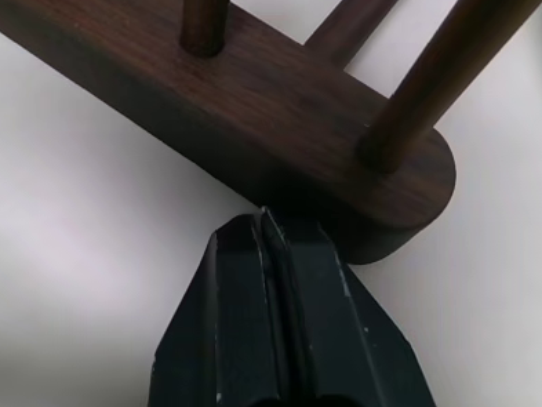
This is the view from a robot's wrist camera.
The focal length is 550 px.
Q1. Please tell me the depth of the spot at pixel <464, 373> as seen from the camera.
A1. Around 11.0 centimetres

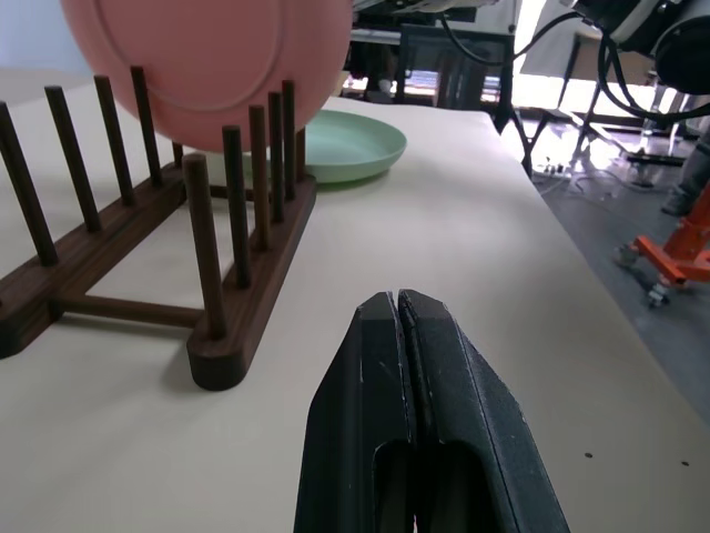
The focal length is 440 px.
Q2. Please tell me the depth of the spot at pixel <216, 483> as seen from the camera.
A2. Around 14.9 centimetres

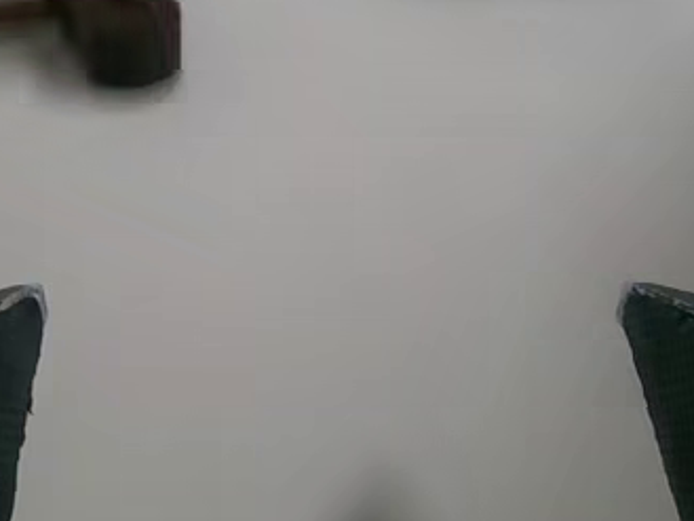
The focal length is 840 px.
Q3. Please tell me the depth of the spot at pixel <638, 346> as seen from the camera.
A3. Around 10.3 centimetres

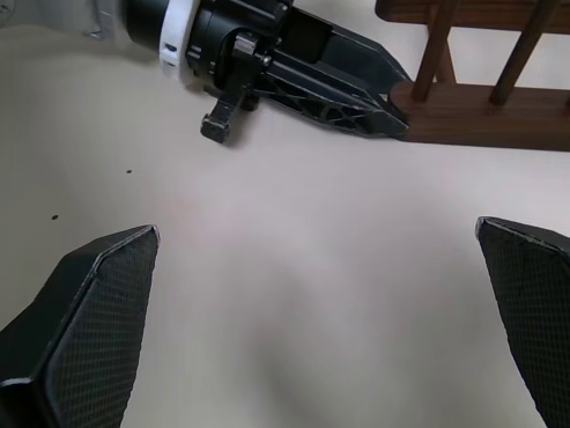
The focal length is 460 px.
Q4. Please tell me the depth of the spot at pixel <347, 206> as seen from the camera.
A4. Around 21.5 centimetres

